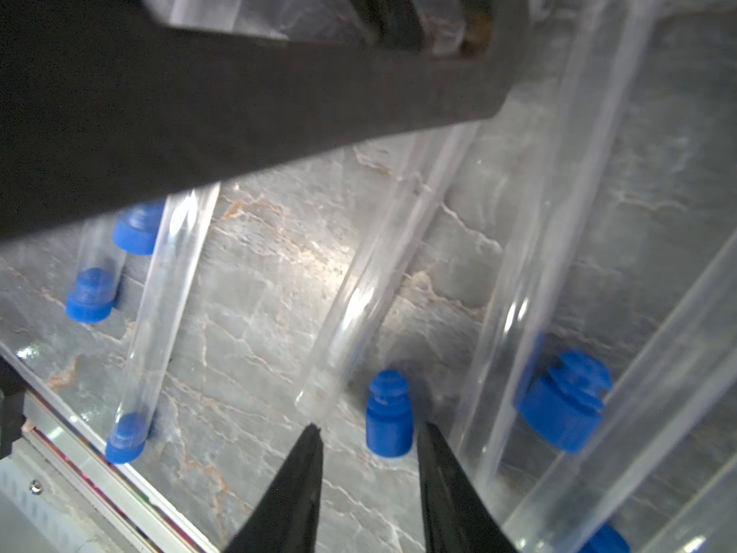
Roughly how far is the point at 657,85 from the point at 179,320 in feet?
0.542

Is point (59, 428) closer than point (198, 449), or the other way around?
point (198, 449)

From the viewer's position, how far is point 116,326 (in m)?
0.147

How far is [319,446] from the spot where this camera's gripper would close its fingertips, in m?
0.015

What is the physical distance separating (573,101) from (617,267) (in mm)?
39

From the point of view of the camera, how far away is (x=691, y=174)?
0.067 metres

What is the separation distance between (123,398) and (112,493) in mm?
79

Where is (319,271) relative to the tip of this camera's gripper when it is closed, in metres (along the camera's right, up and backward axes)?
(-0.017, 0.050, -0.007)

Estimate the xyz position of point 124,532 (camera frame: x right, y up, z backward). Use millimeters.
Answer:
(-152, -148, -196)

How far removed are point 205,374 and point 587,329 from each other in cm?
14.0

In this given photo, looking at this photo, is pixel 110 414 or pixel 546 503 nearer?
pixel 546 503

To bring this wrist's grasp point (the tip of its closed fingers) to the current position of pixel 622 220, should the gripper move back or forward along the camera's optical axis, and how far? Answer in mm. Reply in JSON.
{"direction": "back", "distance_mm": 23}

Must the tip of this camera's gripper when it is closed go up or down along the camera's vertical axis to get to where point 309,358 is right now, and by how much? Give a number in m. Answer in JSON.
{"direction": "up", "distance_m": 0.021}

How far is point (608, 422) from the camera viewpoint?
8.5 centimetres

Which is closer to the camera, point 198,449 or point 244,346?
point 244,346

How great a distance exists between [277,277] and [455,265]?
6.1cm

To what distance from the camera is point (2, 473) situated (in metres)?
0.224

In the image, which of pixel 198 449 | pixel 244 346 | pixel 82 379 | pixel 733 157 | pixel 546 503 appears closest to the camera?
pixel 733 157

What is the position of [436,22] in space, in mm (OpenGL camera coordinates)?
(17, 59, -76)

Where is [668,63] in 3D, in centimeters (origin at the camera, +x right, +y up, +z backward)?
(6.3, 4.2, -6.4)

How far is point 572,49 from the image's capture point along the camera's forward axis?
0.226ft

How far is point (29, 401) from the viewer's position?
19.7 centimetres

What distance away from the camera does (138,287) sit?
0.135 m

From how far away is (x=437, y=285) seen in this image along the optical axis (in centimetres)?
9.2

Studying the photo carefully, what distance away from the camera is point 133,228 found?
0.362 ft

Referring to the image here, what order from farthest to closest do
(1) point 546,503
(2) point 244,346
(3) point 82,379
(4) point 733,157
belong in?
1. (3) point 82,379
2. (2) point 244,346
3. (1) point 546,503
4. (4) point 733,157

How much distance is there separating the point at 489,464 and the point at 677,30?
0.112 metres
